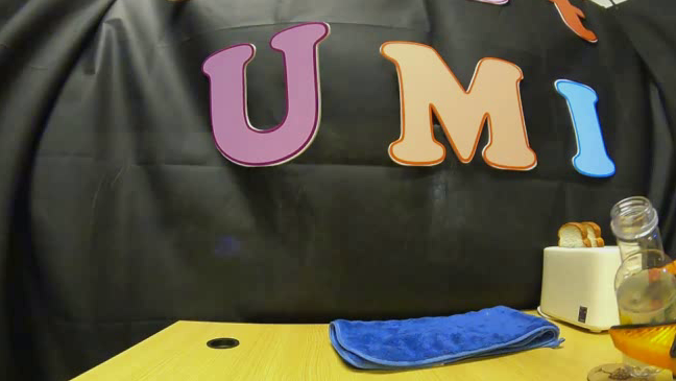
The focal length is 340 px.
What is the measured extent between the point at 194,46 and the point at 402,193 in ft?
2.007

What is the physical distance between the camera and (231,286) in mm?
604

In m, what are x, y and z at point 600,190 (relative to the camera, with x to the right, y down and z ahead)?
(0.630, -0.036, 0.628)

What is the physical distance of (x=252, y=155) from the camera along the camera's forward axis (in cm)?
62.7

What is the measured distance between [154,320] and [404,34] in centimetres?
89.8

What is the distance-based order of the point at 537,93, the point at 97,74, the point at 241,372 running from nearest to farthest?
the point at 241,372, the point at 97,74, the point at 537,93

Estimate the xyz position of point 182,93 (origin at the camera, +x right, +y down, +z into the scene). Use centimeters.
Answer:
(-33.1, -25.4, 64.8)

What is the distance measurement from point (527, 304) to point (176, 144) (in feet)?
2.723

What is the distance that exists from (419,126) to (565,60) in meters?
0.548

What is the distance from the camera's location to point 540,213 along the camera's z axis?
0.623 meters

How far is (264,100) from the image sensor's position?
637mm

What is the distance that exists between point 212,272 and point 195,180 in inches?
8.44

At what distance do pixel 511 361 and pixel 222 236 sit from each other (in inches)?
22.07

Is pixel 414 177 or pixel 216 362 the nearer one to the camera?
pixel 216 362

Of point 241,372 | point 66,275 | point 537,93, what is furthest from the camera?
point 537,93

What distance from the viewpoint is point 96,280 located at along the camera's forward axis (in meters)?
0.514

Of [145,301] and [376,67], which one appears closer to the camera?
[145,301]

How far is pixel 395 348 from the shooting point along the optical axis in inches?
15.04

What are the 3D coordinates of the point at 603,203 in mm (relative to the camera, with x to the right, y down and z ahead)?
(637, -2, 620)

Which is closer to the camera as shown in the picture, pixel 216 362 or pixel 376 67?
pixel 216 362

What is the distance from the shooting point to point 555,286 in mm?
537

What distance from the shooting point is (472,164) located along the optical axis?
0.648 metres

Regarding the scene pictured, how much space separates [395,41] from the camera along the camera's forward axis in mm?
702
